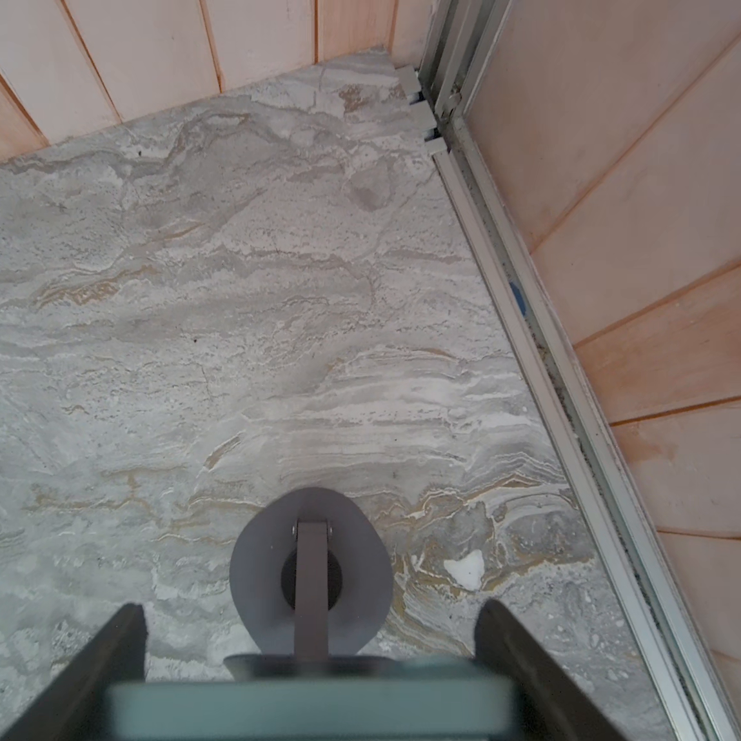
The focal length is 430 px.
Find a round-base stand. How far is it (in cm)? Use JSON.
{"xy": [255, 569], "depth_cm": 23.3}
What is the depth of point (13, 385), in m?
0.26
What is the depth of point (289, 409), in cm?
25.0
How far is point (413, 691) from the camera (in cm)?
6.7
